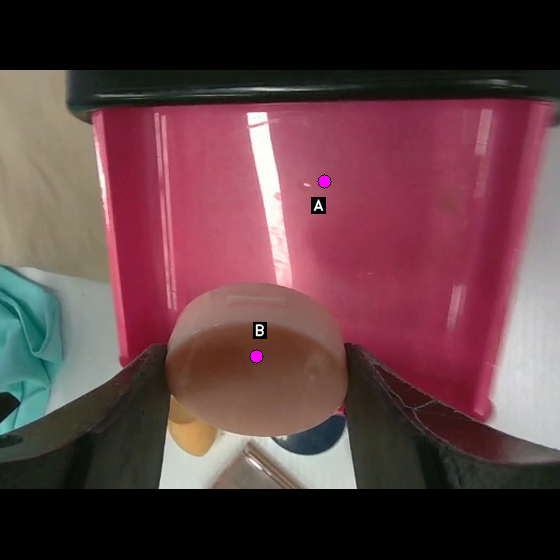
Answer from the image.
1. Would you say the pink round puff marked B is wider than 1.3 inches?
yes
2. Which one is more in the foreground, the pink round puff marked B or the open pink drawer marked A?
the pink round puff
